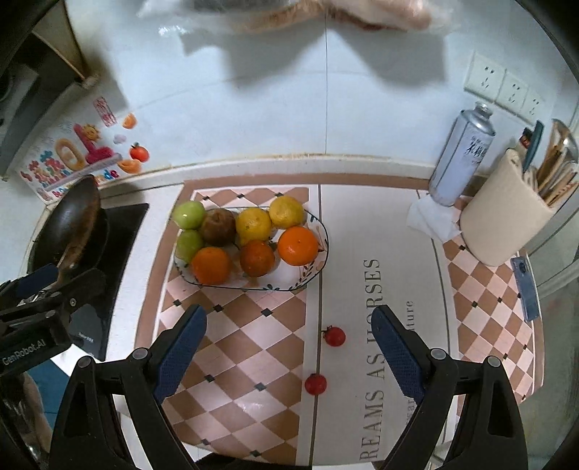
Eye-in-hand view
Distance from the spray can near (x=461, y=156) to the white patterned plate near (x=290, y=280)?
Answer: 39.3 cm
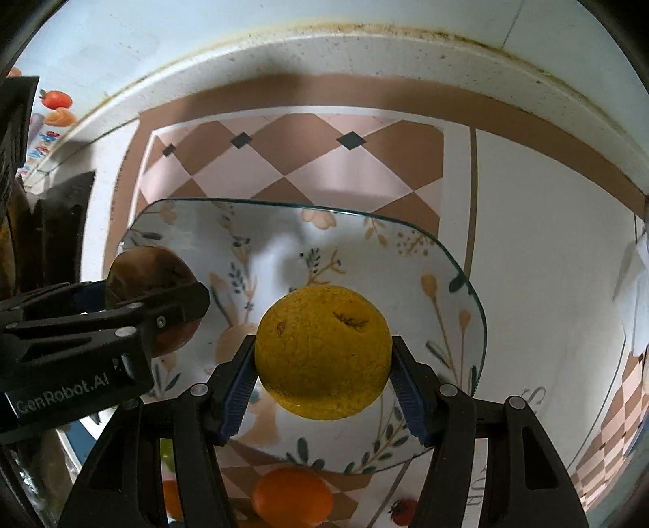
Distance from the yellow fruit near (x=323, y=351) to the floral plate near (x=410, y=240)?
Answer: 7.1 cm
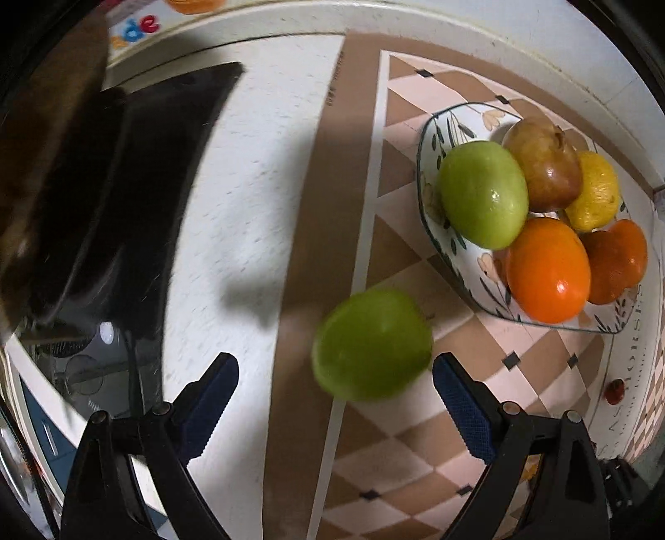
Distance from the loose green apple near (x=372, y=345) to the patterned plate near (x=432, y=208)?
Answer: 8.4 cm
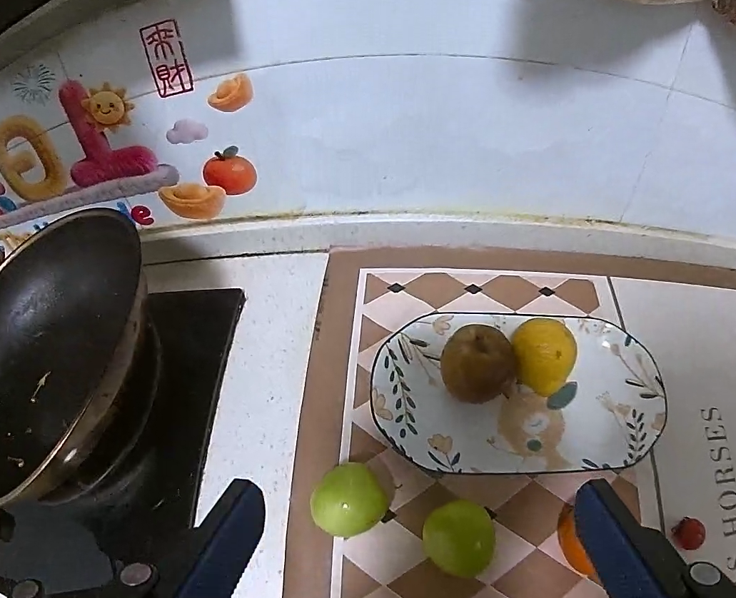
Distance from the oval patterned plate near (x=620, y=439) to the yellow lemon near (x=545, y=355)?
Answer: 11.2 cm
